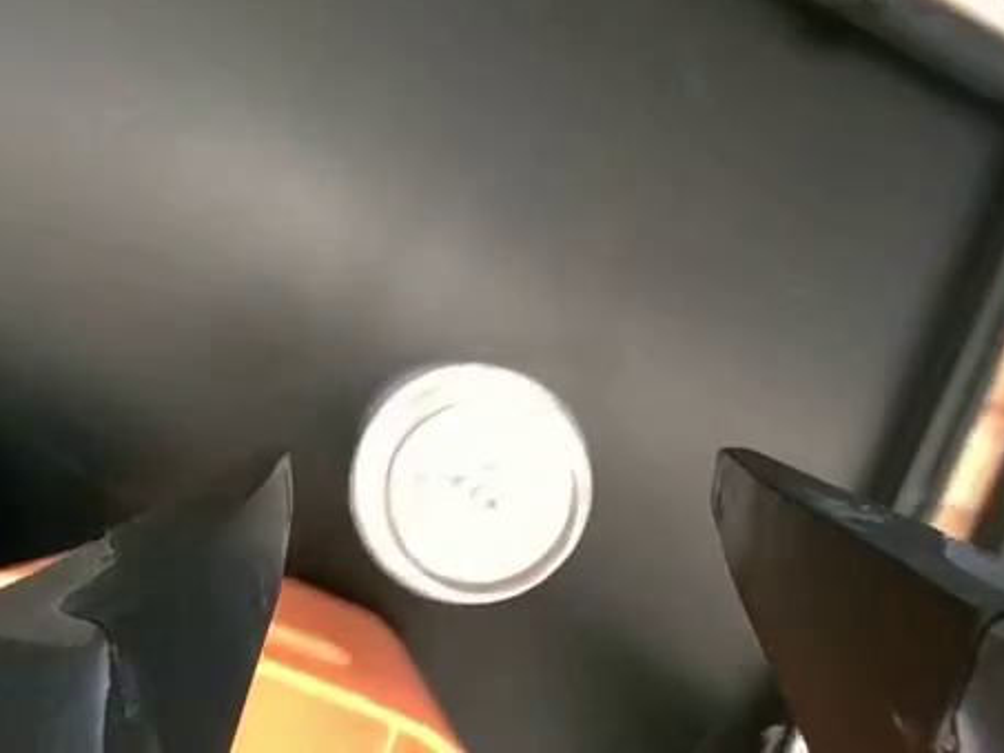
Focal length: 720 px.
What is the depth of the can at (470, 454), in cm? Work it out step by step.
Physical size: about 6.3 cm
Edge pixels: (470, 364), (470, 603)
Apparent size = 603 - 364 = 239 px
Distance = focal length * physical size / apparent size = 720 * 6.3 / 239 = 19.0 cm
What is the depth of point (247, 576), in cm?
8.6
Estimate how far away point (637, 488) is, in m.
0.320
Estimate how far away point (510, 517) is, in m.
0.189
